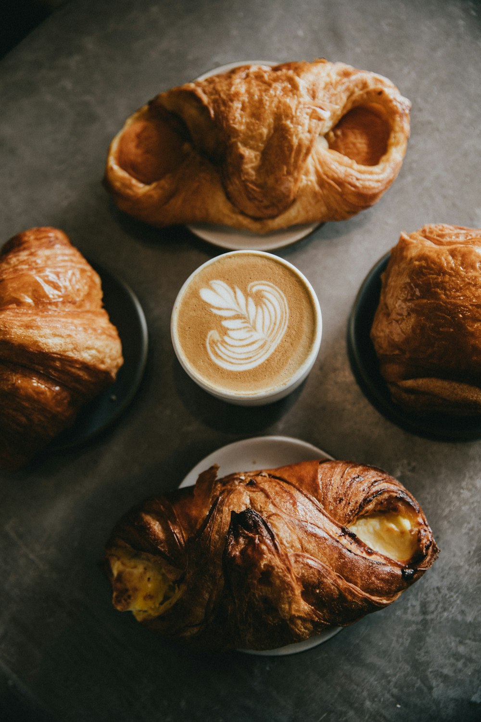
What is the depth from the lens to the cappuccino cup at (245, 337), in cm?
46.7
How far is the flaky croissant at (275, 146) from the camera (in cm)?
50.8
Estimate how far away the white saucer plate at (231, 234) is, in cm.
52.0
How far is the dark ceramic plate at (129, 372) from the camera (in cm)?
52.4
